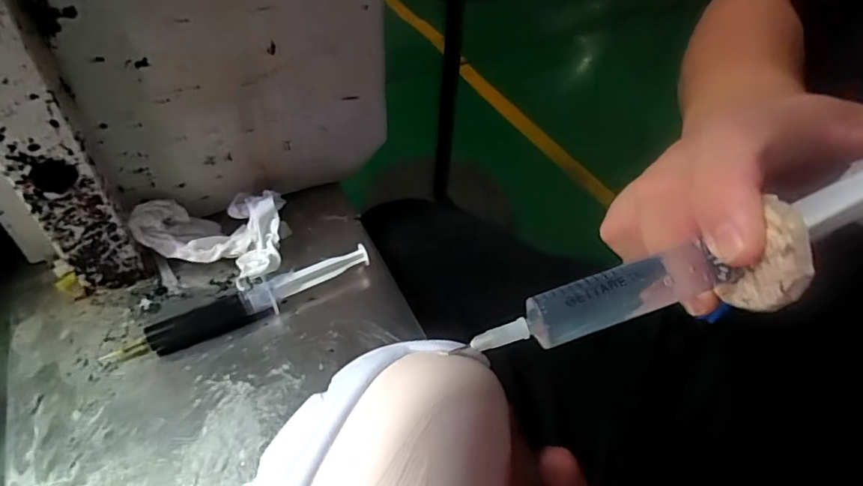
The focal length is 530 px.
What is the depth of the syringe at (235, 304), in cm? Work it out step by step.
Endpoints: (101, 362), (369, 257)
Real span: about 18.8 cm
Span in the image = sqrt((369 - 101)^2 + (362 - 257)^2) = 288 px
Distance = focal length * real span / span in the image = 530 * 18.8 / 288 = 34.6 cm
